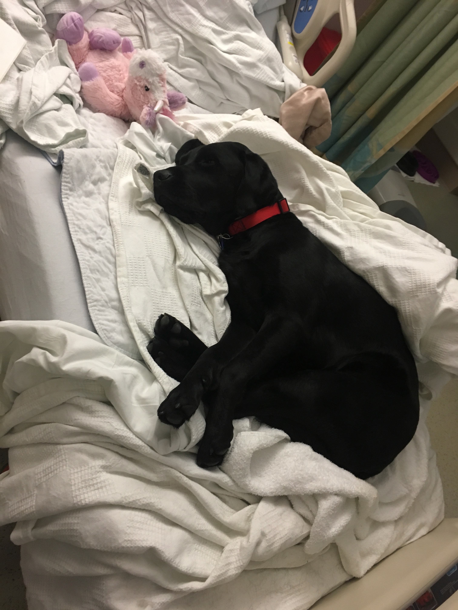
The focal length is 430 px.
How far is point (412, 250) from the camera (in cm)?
87.1
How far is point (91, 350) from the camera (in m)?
0.655
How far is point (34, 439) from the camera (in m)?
0.630
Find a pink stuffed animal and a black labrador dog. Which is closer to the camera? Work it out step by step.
Pink stuffed animal: pixel (118, 73), depth ≈ 103.7 cm
Black labrador dog: pixel (282, 325), depth ≈ 79.4 cm
Compare the depths: 79.4 < 103.7
Closer to the camera: black labrador dog
